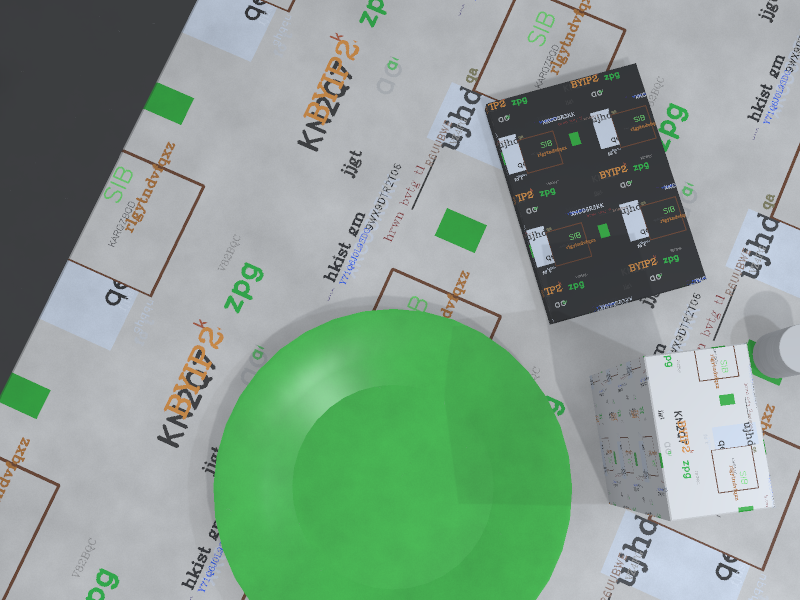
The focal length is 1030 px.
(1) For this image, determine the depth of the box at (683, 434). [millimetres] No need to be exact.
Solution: 584 millimeters
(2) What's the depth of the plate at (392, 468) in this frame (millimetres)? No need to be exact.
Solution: 749 millimeters
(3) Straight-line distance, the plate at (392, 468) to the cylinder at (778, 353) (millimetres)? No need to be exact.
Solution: 284 millimeters
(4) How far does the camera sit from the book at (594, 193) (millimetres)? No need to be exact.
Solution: 766 millimeters
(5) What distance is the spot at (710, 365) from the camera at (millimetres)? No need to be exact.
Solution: 589 millimeters
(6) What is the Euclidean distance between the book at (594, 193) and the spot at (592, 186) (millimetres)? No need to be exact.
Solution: 6 millimeters
